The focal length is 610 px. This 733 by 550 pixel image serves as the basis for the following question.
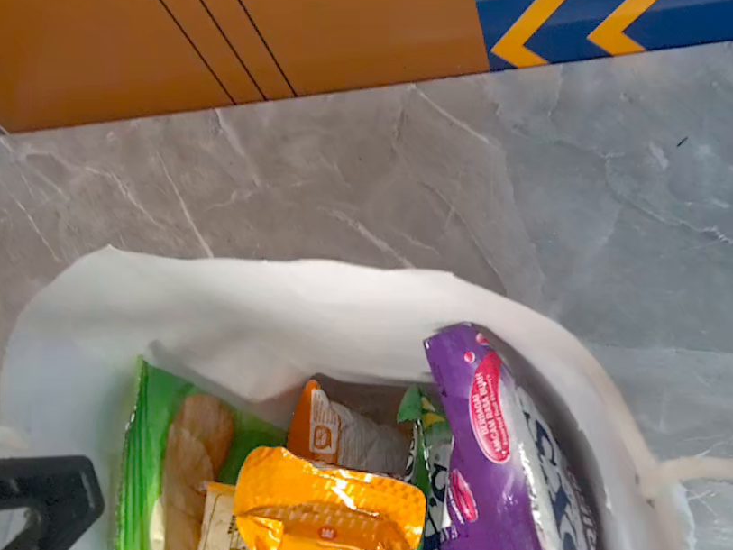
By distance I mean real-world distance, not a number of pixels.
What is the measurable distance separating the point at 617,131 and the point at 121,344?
392 millimetres

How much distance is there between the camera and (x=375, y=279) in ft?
0.648

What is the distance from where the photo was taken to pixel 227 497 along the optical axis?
0.225 metres

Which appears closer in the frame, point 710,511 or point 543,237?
point 710,511

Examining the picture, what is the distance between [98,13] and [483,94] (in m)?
0.364

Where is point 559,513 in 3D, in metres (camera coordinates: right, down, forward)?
(0.059, 0.068, 0.175)

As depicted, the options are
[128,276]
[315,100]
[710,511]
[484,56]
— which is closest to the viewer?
[128,276]

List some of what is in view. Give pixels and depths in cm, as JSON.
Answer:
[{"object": "orange packet", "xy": [317, 548], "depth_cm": 20.4}]

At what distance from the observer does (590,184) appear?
456 mm

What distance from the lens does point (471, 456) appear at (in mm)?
184

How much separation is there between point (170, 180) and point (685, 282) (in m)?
0.476

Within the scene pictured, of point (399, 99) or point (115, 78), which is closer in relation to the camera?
point (399, 99)

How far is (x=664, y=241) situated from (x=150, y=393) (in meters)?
0.349

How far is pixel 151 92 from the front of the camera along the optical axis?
68.8cm

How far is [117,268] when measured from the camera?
8.30 inches

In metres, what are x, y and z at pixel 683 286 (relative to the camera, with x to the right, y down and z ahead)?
(0.216, 0.007, 0.394)

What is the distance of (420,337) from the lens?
0.711 ft

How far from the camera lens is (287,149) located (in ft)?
1.938
